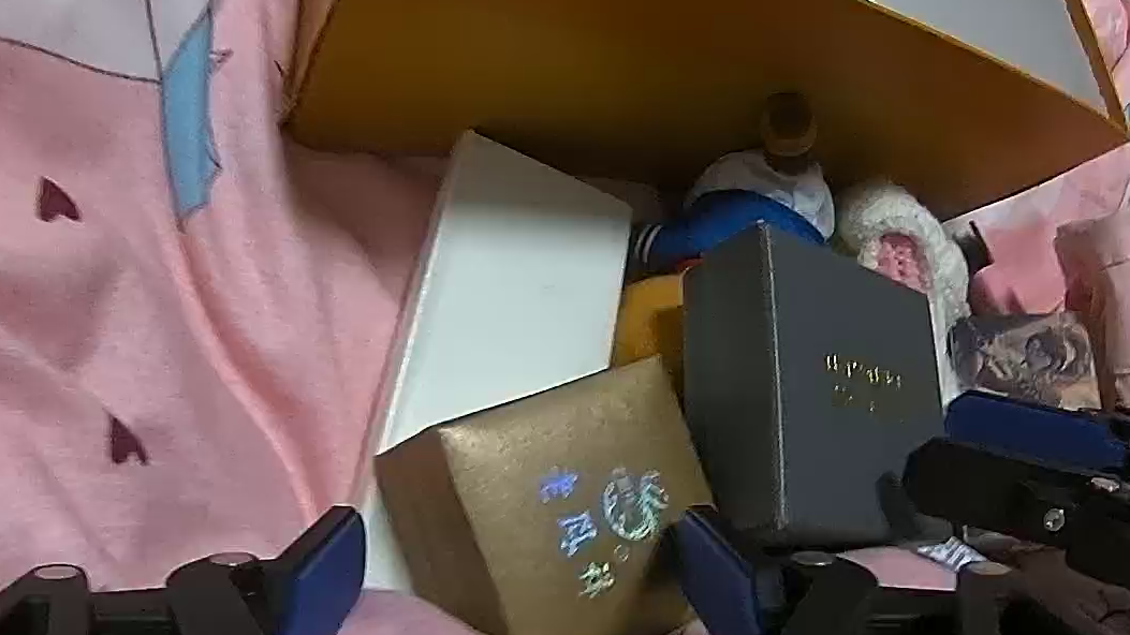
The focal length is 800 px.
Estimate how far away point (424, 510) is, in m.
0.160
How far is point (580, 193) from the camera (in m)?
0.240
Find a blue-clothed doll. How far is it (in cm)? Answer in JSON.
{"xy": [750, 198], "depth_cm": 24.0}
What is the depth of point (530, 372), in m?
0.215
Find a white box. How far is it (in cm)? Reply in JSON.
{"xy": [525, 274], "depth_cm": 22.4}
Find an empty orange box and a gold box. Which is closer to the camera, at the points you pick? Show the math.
Empty orange box: at (628, 48), depth ~ 19.4 cm
Gold box: at (553, 508), depth ~ 15.5 cm
Comparison: 15.5 < 19.4
Closer to the camera: gold box
